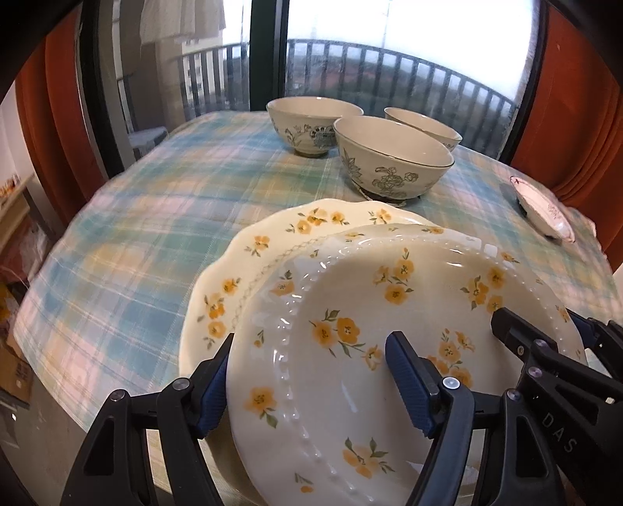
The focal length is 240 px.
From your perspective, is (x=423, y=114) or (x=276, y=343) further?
(x=423, y=114)

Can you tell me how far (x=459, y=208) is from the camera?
0.836 ft

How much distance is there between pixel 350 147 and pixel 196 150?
257 millimetres

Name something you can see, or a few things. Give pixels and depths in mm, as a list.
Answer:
- scalloped floral plate [241, 273]: 141 mm
- beaded floral plate [366, 295]: 137 mm
- scalloped yellow-flowered plate [273, 249]: 156 mm

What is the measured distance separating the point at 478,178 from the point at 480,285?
32.6 centimetres

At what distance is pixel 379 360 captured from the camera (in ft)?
0.391

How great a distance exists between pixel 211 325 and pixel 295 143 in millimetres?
238

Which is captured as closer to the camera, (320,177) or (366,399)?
(366,399)

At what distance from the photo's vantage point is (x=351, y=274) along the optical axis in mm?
135

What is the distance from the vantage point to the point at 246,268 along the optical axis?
0.470ft

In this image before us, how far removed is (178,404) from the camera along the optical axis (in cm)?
6.1

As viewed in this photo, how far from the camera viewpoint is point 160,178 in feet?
0.822

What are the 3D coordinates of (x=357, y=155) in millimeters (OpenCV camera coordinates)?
(36, -97, 181)

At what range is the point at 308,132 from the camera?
0.786ft

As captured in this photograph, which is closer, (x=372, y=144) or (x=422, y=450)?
(x=422, y=450)

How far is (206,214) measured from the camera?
0.208 meters

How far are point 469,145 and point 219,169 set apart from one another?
2.275 ft

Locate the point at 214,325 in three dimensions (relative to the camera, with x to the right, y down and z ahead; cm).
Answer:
(-5.3, 2.9, 11.8)
